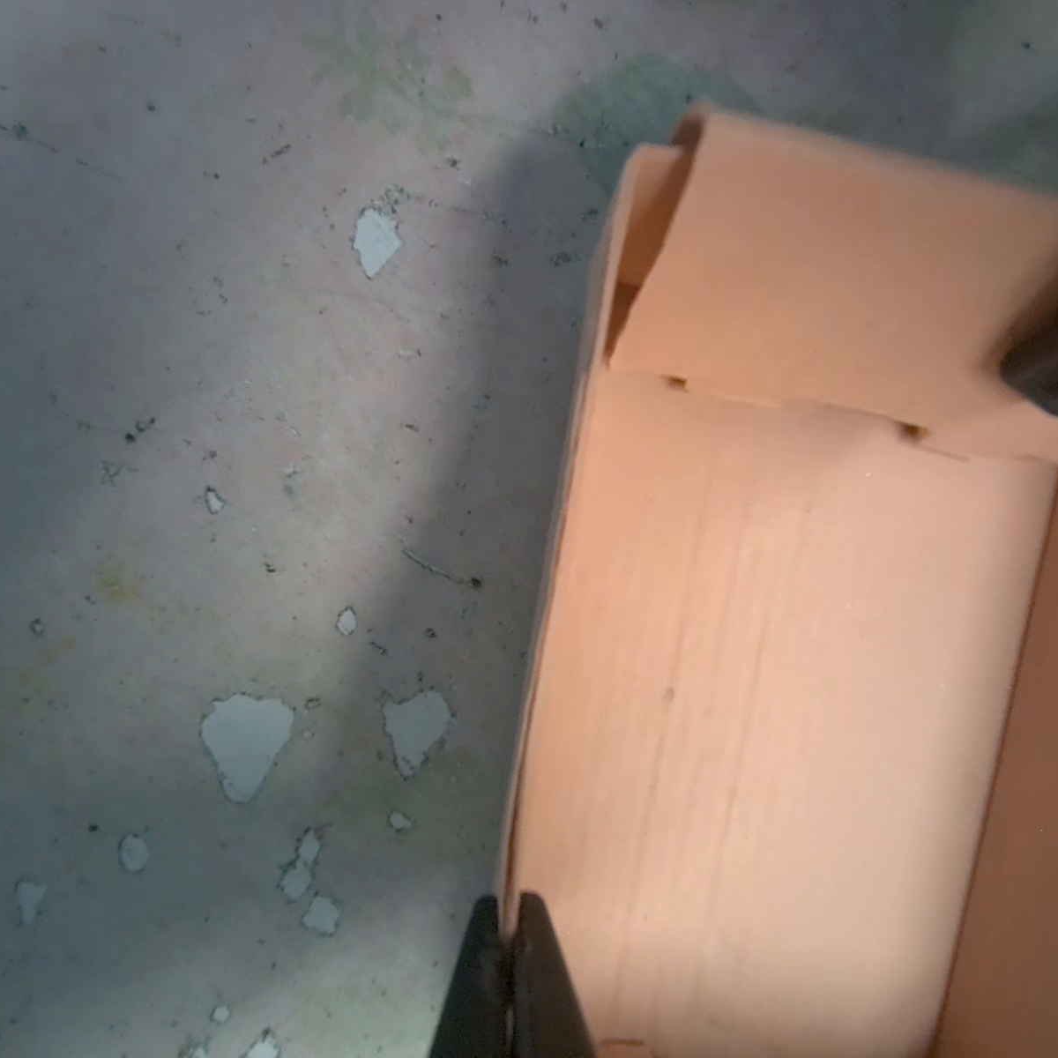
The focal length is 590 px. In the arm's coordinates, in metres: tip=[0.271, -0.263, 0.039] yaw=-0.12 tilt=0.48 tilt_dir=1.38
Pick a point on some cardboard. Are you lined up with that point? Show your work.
Cardboard: pixel (841, 604)
Spot straight below the gripper: (493, 836)
Gap right in the picture ~ 0.071 m
Gap up in the picture ~ 0.046 m
Picture right, in the arm's axes = (cos(yaw), sin(yaw)) = (cos(-0.12), sin(-0.12)) = (0.993, -0.120)
Picture up, in the arm's axes = (-sin(yaw), cos(yaw)) = (0.120, 0.993)
Move = gap right * picture right + gap up * picture up = 0.071 * (0.993, -0.120) + 0.046 * (0.120, 0.993) = (0.076, 0.037) m
Goal = tip + move = (0.271, -0.263) + (0.076, 0.037) = (0.347, -0.226) m
Distance to move = sqrt(0.076**2 + 0.037**2) = 0.085 m
Lined up (within 0.02 m)? 0.085 >= 0.02, so no
